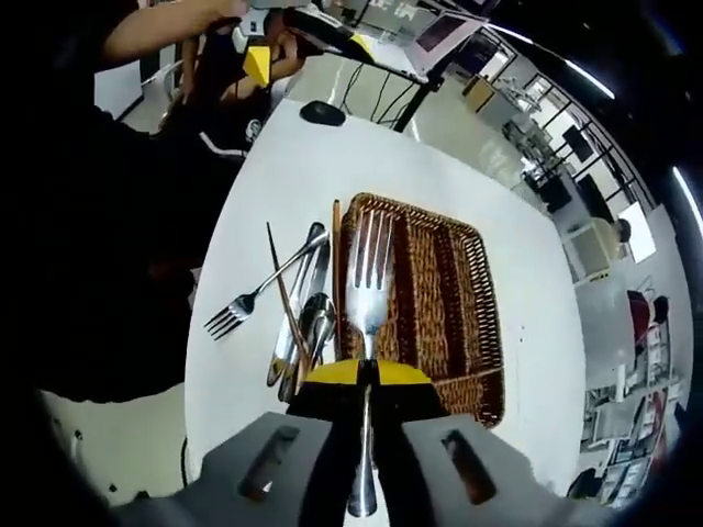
the fork near <369, 290> z-depth = 5.6 in
the tray near <446, 290> z-depth = 13.7 in
point <290, 92> z-depth = 69.2 in
point <524, 413> z-depth = 13.1 in
point <452, 294> z-depth = 13.2 in
